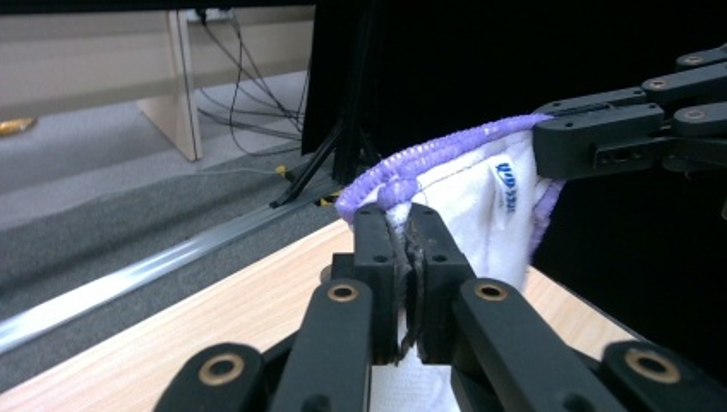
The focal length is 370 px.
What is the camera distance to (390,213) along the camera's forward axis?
10.8 cm

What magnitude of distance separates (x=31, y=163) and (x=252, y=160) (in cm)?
81.7

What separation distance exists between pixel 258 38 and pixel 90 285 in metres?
1.062

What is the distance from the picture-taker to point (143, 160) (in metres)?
1.544

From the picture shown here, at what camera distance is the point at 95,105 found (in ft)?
4.058

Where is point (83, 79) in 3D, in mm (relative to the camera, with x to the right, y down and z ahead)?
(-887, -400, 1167)

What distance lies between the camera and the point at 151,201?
1.375m

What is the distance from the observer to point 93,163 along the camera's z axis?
147.4cm

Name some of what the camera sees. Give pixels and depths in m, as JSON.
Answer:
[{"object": "cloth", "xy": [480, 201], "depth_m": 0.131}, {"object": "small blue-printed label", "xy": [506, 186], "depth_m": 0.134}]

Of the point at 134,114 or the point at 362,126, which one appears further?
the point at 134,114

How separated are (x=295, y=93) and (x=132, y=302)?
4.528 ft

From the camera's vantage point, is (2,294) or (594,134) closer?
(594,134)

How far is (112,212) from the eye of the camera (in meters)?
1.303

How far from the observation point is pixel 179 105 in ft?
4.820

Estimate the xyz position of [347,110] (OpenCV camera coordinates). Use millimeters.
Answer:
(-63, -365, 1423)

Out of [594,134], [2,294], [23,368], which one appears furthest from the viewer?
[2,294]

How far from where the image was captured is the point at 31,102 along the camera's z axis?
1111 mm

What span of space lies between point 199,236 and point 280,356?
4.389ft
